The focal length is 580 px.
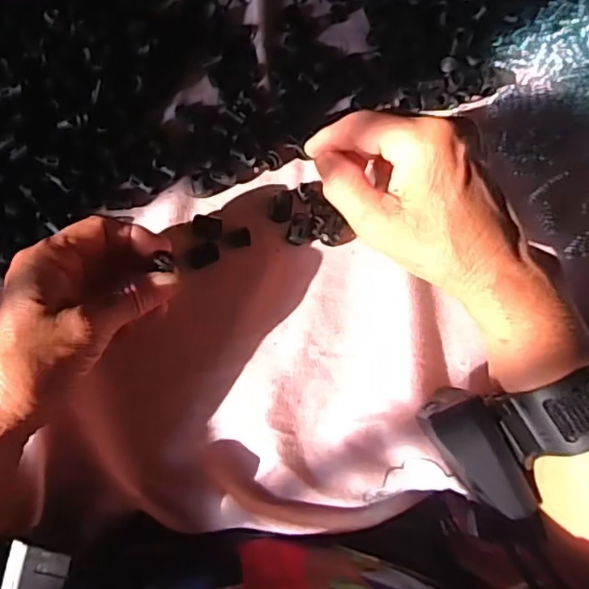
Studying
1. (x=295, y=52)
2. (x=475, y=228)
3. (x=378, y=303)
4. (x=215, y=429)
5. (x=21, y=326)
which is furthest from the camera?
(x=295, y=52)

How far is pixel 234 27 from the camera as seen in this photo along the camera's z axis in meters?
0.420

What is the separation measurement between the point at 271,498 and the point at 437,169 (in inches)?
7.95

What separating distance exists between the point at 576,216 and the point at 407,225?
0.169m

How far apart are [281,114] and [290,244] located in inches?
3.89

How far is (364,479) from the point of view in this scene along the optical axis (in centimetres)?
35.2

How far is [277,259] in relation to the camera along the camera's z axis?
38.2cm

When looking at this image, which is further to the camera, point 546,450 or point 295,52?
point 295,52

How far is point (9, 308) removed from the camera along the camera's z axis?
0.891 ft

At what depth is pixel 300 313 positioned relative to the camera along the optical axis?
0.374 metres

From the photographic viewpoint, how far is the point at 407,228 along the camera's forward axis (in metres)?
0.311

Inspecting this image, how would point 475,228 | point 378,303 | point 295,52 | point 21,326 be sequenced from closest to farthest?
1. point 21,326
2. point 475,228
3. point 378,303
4. point 295,52

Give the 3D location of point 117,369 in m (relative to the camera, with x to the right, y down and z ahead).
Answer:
(-0.107, 0.044, 0.335)

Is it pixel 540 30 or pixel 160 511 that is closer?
pixel 160 511

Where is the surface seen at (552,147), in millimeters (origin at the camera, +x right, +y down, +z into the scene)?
(176, -105, 431)

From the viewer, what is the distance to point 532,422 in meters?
0.330

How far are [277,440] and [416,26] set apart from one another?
303 mm

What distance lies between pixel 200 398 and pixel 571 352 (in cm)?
19.8

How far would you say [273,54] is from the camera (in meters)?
0.418

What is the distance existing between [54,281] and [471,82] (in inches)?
12.60

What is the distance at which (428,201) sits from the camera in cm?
30.5

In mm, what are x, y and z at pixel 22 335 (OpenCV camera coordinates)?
(-132, 19, 264)

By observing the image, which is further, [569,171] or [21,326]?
[569,171]
